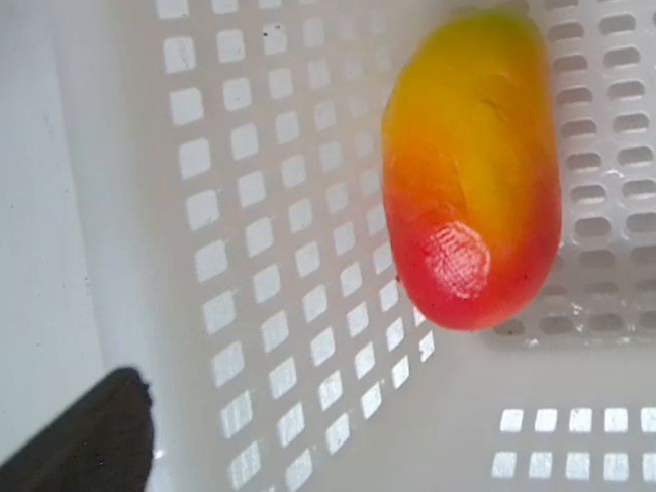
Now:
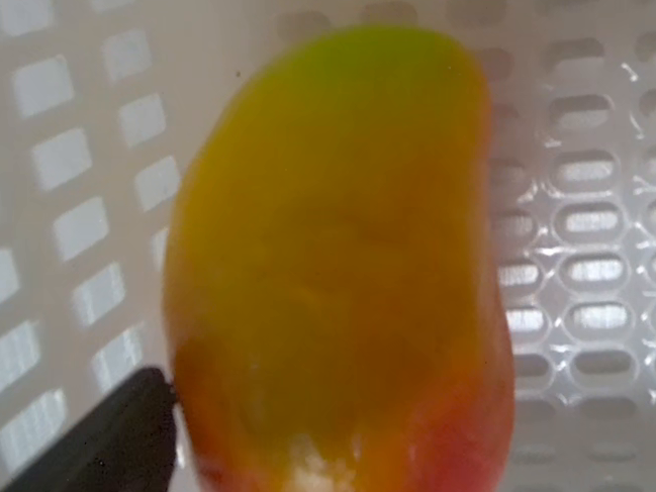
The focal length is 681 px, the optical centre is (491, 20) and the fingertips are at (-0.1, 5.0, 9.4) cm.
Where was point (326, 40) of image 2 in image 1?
[481, 12]
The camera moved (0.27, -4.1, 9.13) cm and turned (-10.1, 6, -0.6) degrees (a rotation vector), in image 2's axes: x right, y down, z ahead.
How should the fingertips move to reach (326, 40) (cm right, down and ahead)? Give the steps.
Same point in image 1: (481, 12)
Lens distortion: small
Without the rotation = (481, 12) rotated by (10.1, -6, 0.6) degrees = (409, -111)
Disparity in y = -111 - 40 = -151 px
Pixels from centre = -111 - 20 = -131 px
Depth = (focal length * move down - pixels from centre * move ahead) / disparity = (681 * (-4.1) - (-131) * 9.13) / (-151) = (-2792.1 - (-1196.03)) / (-151) = -1596.07 / (-151) = 10.6 cm
Right of the camera = (x - centre x) * depth / focal length = (326 - 491) * 10.6 / 681 = -2.6 cm
Down from the camera = (y - centre y) * depth / focal length = (40 - 20) * 10.6 / 681 = 0.3 cm
From the fingertips = (right, down, depth) - fingertips = (-2.6, 0.3, 10.6) - (-0.1, 5.0, 9.4) = (-2.5, -4.7, 1.2) cm
Between the fingers? no
